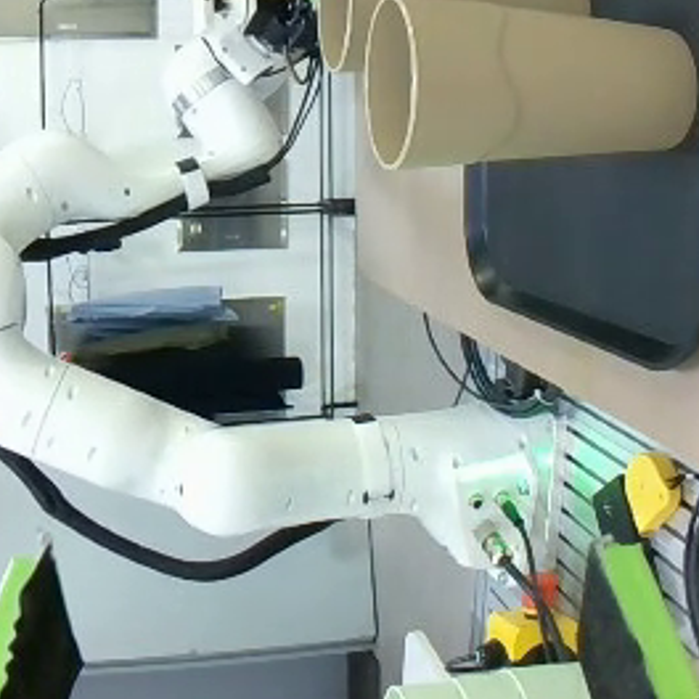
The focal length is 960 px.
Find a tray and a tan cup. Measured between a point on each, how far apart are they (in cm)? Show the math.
Tray: at (597, 244), depth ≈ 57.6 cm
Tan cup: at (472, 80), depth ≈ 42.5 cm
Gap in the image plane ≈ 12.2 cm
Depth gap = 57.6 − 42.5 = 15.1 cm
Straight-line distance = √(gap in the image plane² + depth gap²) = √(12.2² + 15.1²) = 19.4 cm
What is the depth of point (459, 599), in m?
3.309
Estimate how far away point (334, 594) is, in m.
4.543
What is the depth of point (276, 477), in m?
0.934
